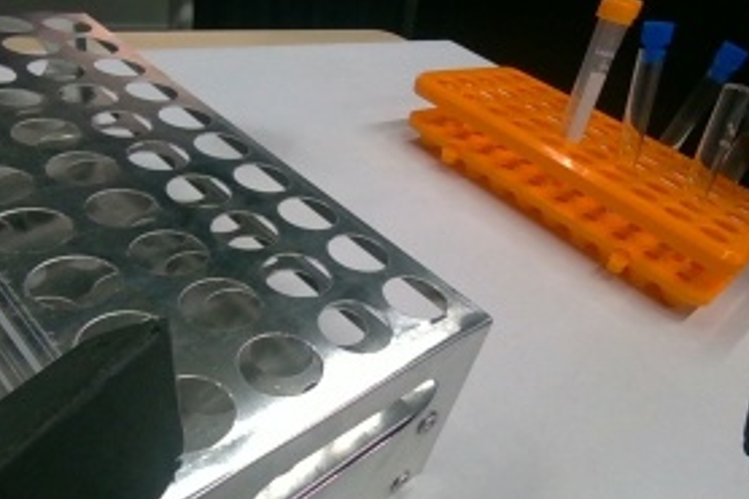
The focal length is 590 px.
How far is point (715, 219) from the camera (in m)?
0.337
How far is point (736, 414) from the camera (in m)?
0.279
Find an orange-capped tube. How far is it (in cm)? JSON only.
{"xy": [618, 12], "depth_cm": 33.8}
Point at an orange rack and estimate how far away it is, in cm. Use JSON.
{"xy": [672, 233], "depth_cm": 31.6}
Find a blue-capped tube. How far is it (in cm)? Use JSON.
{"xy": [658, 31], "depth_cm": 31.9}
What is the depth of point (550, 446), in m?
0.233
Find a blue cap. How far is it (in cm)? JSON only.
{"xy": [731, 55], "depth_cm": 35.0}
